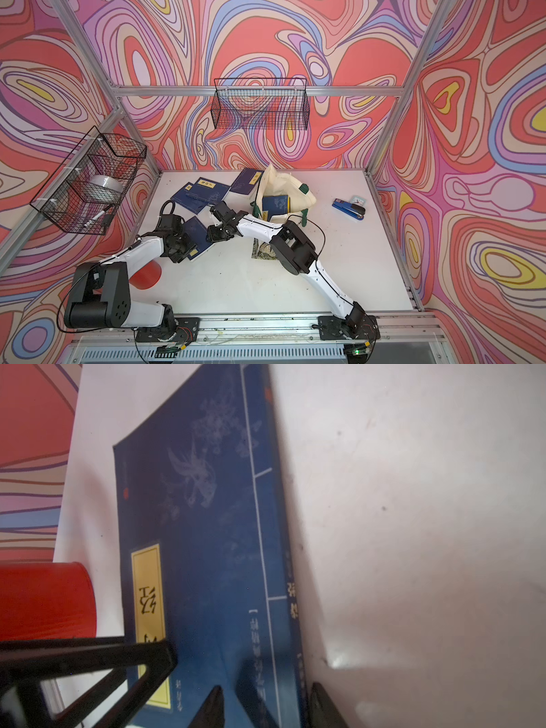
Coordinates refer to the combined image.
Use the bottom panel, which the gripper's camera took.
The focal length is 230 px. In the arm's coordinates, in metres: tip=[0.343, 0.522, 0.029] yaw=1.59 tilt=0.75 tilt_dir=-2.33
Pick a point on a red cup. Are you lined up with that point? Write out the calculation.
Red cup: pixel (23, 604)
Where the gripper would land if lowered vertically: (276, 693)
Offset right in the image: about -0.224 m
Offset up in the image: about 0.024 m
Image right, in the arm's axes = (cos(yaw), sin(yaw)) = (cos(1.59), sin(1.59)) = (-0.019, 1.000)
Image up, in the arm's axes = (-sin(yaw), cos(yaw)) = (-1.000, -0.019)
Move = offset right * image right + offset up * image up = -0.224 * (-0.019, 1.000) + 0.024 * (-1.000, -0.019) = (-0.020, -0.224) m
Target = tip + move = (0.343, 0.522) + (-0.020, -0.224) = (0.323, 0.298) m
Distance to move = sqrt((-0.020)^2 + (-0.224)^2) = 0.225 m
Lined up (within 0.02 m)? 0.225 >= 0.02, so no
